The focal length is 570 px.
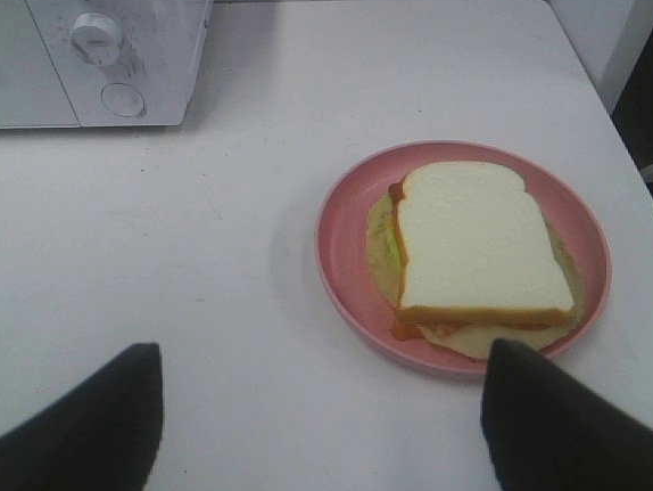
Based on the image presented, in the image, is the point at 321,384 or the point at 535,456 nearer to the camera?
the point at 535,456

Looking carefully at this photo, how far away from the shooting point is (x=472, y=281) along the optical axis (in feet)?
1.202

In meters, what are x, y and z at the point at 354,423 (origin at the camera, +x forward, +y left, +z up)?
(0.359, -0.017, -0.111)

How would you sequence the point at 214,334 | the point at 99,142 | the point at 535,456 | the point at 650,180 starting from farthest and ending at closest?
the point at 650,180 > the point at 99,142 > the point at 214,334 > the point at 535,456

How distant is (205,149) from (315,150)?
10.1cm

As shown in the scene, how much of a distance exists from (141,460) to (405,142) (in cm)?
39.8

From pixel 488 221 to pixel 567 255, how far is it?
0.203 feet

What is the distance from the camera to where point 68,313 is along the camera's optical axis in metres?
0.412

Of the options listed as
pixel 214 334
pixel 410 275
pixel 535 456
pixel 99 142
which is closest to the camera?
pixel 535 456

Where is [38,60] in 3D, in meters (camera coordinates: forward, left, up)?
(0.460, 0.233, 0.149)

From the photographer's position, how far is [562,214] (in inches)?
17.29

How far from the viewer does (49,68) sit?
466 mm

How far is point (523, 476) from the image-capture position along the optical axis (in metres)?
0.104

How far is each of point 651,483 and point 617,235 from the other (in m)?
0.427

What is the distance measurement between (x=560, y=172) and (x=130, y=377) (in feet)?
1.535

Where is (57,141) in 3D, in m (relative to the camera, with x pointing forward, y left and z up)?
(0.527, 0.249, 0.096)

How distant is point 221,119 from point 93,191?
0.136 m

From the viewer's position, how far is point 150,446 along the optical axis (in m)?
0.112

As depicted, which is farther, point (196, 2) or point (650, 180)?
point (650, 180)

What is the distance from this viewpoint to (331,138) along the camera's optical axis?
52.5cm

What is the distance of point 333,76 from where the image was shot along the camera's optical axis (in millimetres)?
584

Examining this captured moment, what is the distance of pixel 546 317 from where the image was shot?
35.5cm

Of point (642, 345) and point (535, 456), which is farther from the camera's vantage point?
point (642, 345)
